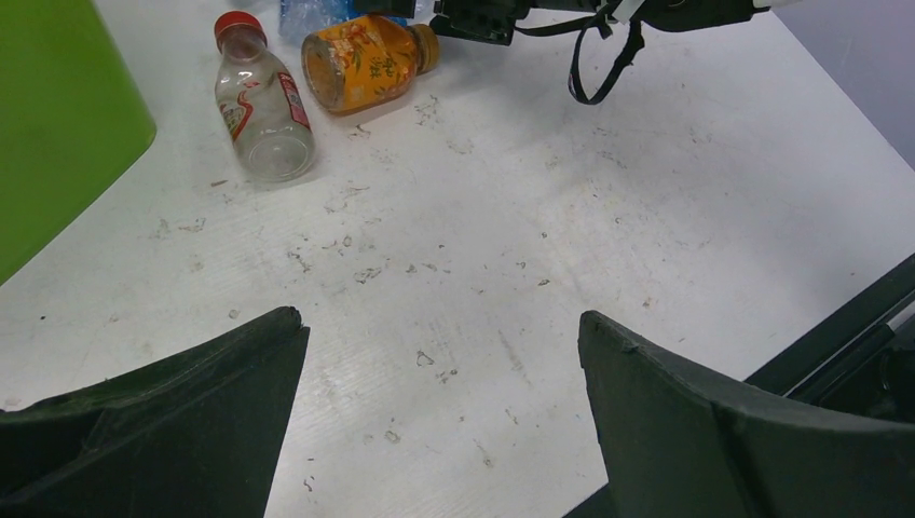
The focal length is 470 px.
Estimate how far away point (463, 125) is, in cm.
43.9
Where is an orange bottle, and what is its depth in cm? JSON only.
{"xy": [368, 64], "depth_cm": 38.2}
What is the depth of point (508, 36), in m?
0.411
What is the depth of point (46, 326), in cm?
31.0
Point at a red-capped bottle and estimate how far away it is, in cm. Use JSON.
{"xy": [264, 108], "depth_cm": 33.9}
